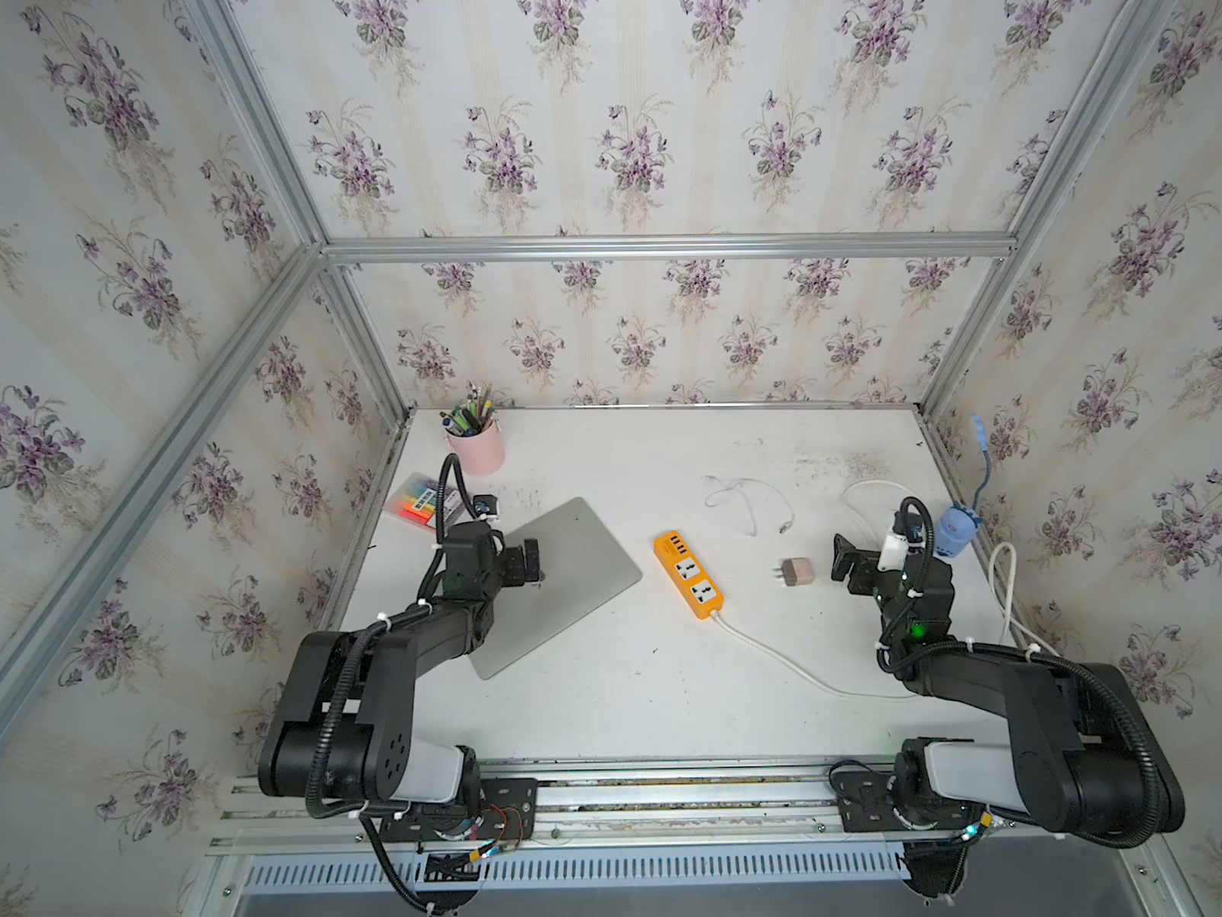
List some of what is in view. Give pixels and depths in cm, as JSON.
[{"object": "pens in cup", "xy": [477, 413], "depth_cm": 104.9}]
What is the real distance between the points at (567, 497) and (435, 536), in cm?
37.1
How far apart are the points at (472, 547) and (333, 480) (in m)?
0.423
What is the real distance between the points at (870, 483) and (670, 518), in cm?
40.2
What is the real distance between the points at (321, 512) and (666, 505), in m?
0.613
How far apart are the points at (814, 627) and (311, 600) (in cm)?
84.3
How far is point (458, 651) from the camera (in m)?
0.638
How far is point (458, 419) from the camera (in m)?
1.022
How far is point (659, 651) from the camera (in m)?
0.881
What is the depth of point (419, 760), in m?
0.559
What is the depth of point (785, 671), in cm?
85.5
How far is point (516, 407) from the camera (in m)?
1.243
